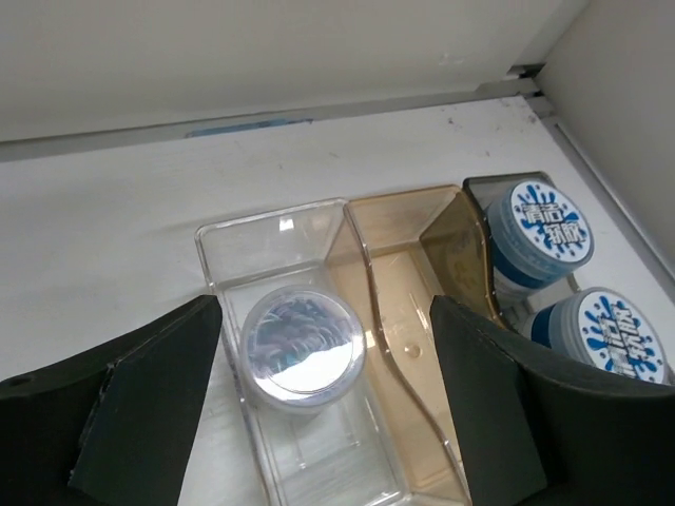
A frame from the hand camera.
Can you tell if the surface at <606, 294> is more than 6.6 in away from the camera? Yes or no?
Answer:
Yes
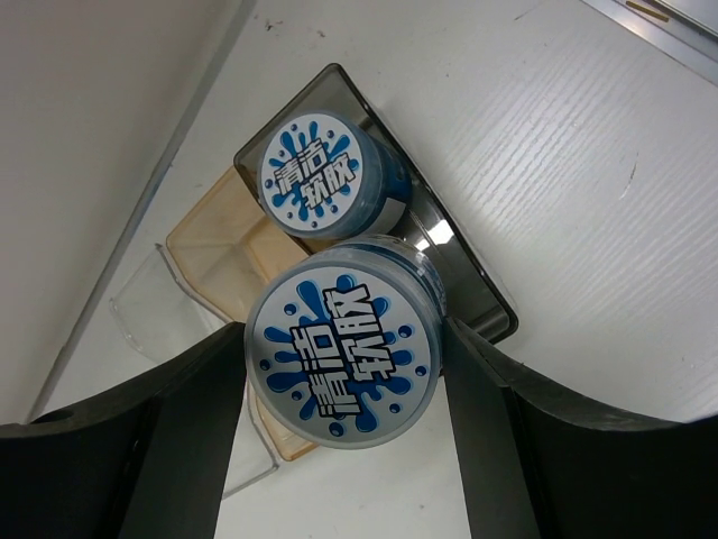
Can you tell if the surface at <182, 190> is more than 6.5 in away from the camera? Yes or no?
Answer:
Yes
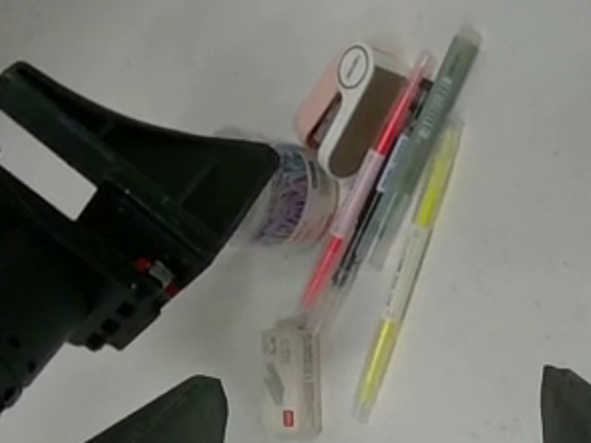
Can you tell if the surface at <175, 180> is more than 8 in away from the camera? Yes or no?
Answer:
Yes
